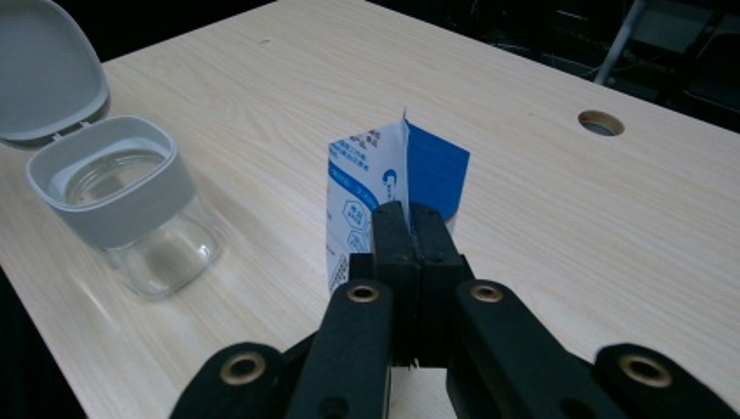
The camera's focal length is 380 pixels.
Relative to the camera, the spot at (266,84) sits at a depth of 473mm.
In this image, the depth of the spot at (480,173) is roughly 371mm.
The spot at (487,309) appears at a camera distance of 67mm.
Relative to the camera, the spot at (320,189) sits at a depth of 353mm.
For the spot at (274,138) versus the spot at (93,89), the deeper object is the spot at (274,138).
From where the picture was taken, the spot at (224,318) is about 268mm away.
